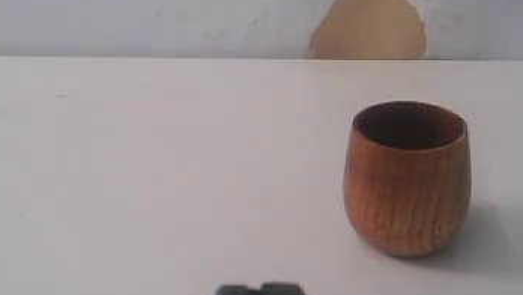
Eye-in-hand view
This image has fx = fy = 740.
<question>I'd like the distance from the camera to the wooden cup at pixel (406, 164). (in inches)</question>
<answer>Approx. 16.1in.</answer>
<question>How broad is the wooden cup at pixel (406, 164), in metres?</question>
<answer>Approx. 0.072m.</answer>
